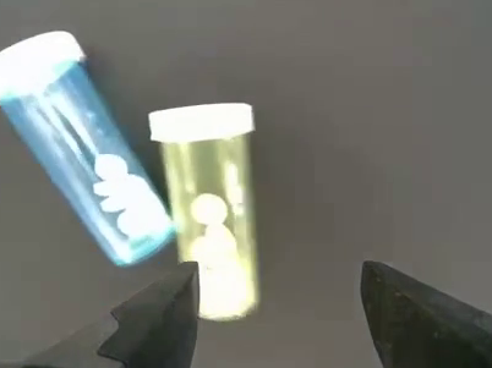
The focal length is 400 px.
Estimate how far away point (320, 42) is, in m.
0.124
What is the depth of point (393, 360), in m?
0.087
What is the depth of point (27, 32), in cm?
11.8
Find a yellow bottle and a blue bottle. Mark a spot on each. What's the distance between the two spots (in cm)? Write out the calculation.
Yellow bottle: pixel (202, 132), depth ≈ 11.0 cm
Blue bottle: pixel (31, 80), depth ≈ 10.5 cm
Difference across the image ≈ 4.7 cm
Depth difference = 11.0 - 10.5 = 0.5 cm
Total distance = √(difference across the image² + depth difference²) = √(4.7² + 0.5²) = 4.7 cm
